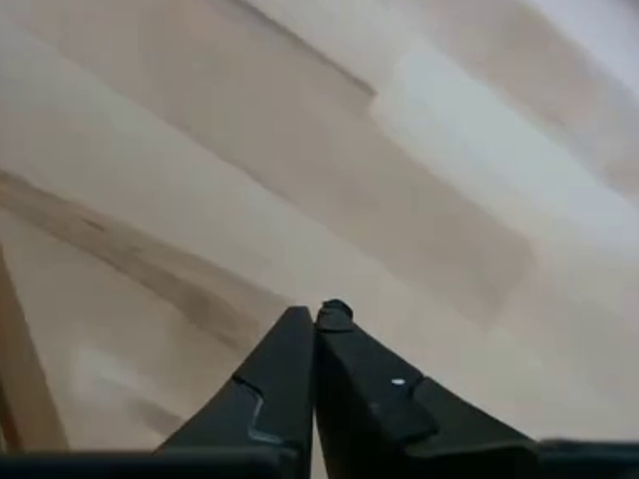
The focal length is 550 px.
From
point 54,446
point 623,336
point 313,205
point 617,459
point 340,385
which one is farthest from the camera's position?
point 623,336

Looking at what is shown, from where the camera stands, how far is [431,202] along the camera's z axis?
0.230 metres

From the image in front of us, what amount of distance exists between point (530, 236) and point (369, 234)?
76 millimetres

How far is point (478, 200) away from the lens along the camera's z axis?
237 millimetres

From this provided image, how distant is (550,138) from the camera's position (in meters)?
0.249

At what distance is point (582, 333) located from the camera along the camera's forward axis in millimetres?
256

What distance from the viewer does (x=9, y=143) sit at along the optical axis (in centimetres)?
17.7

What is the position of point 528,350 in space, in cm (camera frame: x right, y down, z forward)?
(9.1, 4.8, 24.7)

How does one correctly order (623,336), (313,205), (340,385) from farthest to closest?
(623,336), (313,205), (340,385)

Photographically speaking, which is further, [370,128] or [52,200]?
[370,128]

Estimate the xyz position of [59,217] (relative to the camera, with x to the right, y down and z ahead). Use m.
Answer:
(-0.090, -0.008, 0.183)

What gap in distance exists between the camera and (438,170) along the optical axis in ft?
0.757

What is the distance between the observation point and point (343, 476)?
8.5 cm

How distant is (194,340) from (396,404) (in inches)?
5.60

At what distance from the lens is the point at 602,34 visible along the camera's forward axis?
25.7cm

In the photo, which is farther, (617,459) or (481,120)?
(481,120)

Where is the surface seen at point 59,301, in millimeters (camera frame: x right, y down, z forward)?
(-91, 22, 183)

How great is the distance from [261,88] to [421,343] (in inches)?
4.75

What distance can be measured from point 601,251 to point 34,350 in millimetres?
240

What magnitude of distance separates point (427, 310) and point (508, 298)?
39mm

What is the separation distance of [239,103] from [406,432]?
16.3 cm

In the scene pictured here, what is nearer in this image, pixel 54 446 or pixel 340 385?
pixel 340 385

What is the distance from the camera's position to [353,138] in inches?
8.60
